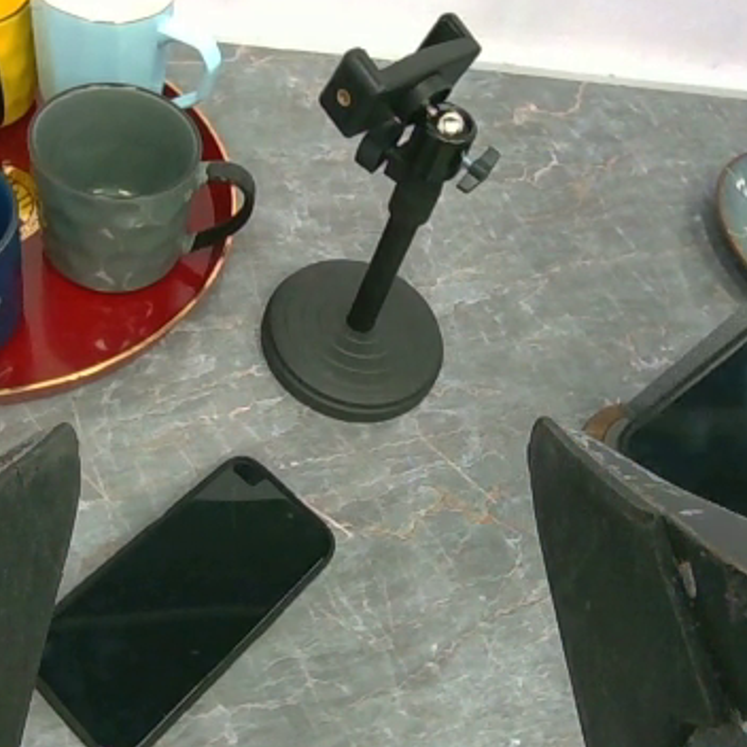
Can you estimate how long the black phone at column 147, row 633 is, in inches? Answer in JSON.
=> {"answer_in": 5.9}
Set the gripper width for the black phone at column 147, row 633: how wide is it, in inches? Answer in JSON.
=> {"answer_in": 2.9}
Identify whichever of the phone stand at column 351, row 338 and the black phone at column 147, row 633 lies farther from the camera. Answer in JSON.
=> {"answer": "phone stand"}
